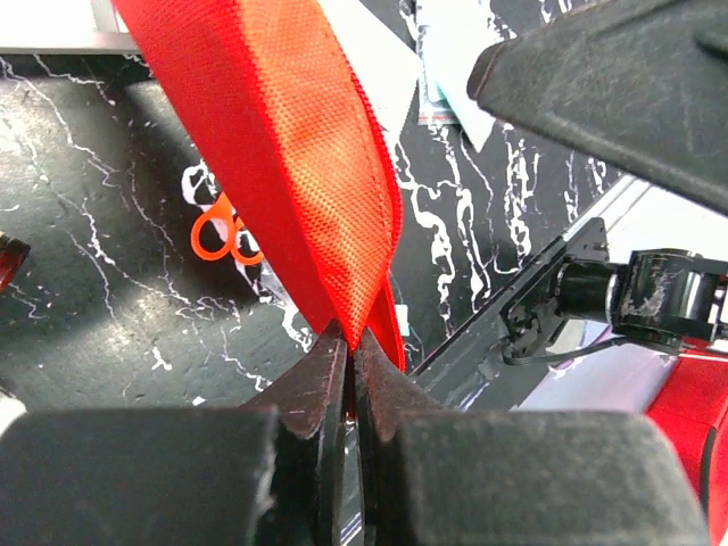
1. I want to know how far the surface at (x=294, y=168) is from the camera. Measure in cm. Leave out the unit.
10.3
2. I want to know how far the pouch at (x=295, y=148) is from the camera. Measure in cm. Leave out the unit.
10.2
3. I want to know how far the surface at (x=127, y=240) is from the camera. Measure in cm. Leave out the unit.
22.5
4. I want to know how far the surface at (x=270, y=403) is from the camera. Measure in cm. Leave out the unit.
8.2
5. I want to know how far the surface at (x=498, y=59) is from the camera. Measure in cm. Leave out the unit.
8.0
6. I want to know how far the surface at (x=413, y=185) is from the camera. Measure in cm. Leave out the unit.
33.7
